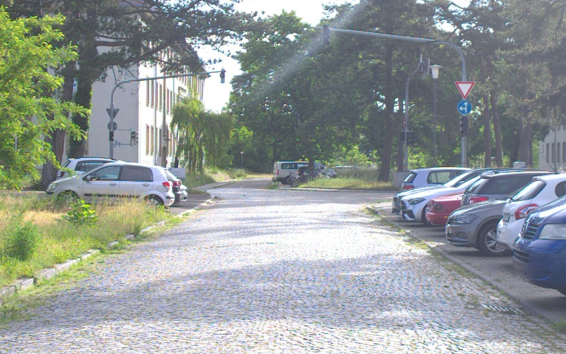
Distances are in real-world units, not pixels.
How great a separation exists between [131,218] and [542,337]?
1737 centimetres

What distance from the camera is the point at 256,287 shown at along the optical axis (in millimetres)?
15469

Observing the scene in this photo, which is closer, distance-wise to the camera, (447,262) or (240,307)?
(240,307)

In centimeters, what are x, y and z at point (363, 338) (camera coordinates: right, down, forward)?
(72, 143, 1133)

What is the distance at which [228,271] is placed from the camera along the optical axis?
17.9 m

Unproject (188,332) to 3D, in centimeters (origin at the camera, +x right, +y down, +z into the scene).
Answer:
(-85, 138, 1130)

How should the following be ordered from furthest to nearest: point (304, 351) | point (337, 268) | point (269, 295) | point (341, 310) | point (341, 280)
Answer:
1. point (337, 268)
2. point (341, 280)
3. point (269, 295)
4. point (341, 310)
5. point (304, 351)

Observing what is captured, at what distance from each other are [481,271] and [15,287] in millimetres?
7552

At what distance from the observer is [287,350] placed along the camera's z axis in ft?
34.7

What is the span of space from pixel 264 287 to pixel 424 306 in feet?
6.97

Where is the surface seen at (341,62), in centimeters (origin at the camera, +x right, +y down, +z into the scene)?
(364, -701, 7878)

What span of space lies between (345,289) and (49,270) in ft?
13.8

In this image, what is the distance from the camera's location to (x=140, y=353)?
412 inches

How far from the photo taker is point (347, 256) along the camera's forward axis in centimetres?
2085

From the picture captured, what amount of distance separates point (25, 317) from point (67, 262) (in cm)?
524

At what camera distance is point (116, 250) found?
2220cm

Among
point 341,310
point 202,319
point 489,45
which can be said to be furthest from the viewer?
point 489,45

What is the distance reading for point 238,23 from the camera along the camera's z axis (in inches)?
2190

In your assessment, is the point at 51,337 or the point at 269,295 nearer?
the point at 51,337

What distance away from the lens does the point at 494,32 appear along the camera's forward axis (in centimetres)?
7021

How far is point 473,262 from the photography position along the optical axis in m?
20.9

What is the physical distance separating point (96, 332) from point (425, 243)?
15534 mm
